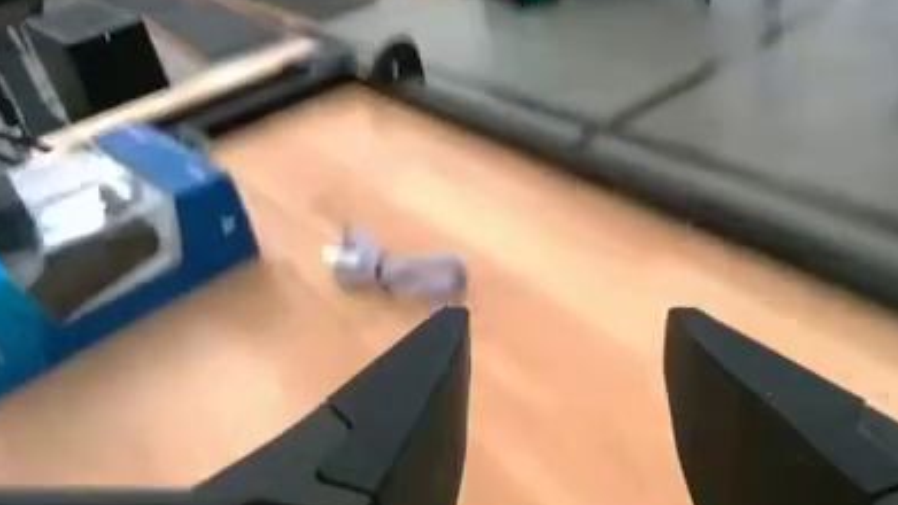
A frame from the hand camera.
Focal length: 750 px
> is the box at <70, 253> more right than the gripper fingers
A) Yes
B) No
B
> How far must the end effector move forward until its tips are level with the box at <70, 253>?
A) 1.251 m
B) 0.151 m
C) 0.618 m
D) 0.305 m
D
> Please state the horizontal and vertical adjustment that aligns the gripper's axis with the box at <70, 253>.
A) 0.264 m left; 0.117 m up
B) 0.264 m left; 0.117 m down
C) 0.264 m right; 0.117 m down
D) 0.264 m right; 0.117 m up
B
